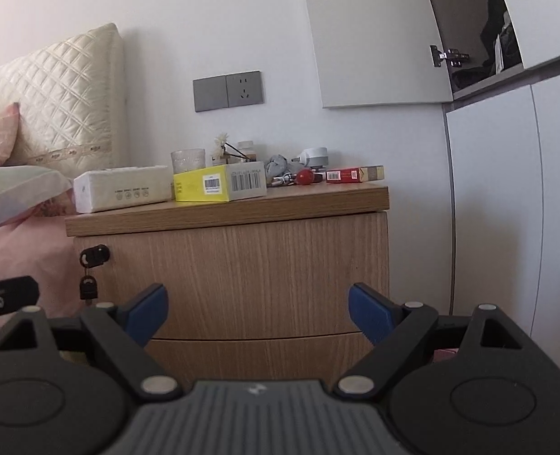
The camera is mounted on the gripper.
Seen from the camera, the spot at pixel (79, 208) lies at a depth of 44 cm.
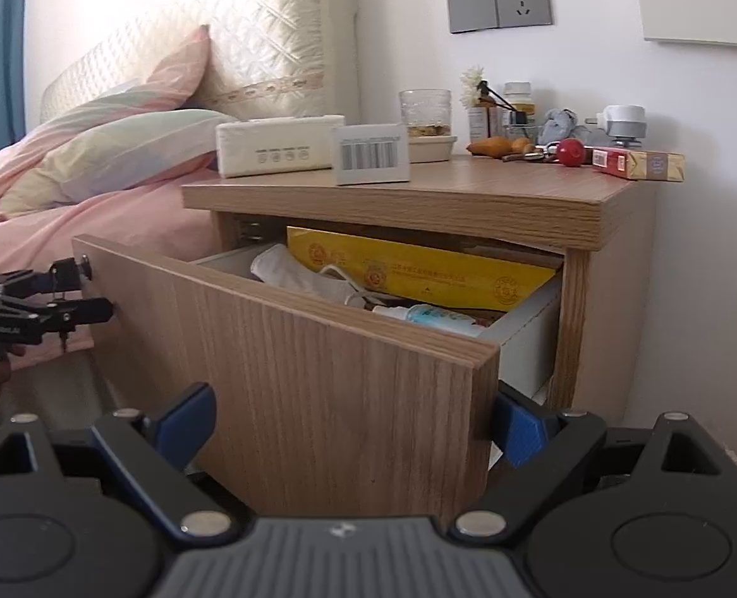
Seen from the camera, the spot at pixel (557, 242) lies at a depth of 22 cm.
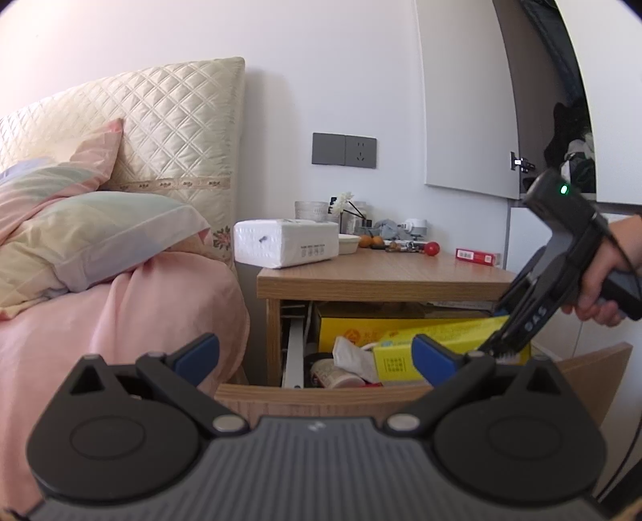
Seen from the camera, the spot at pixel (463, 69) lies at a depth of 68 cm.
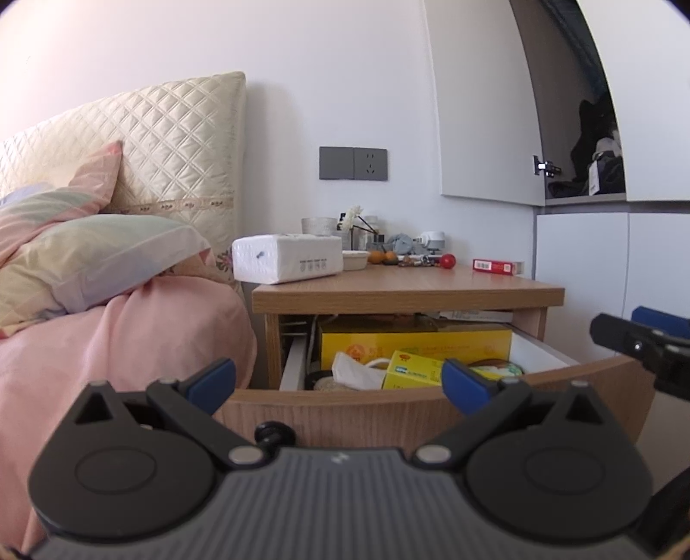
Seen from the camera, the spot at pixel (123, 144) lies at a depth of 55 cm.
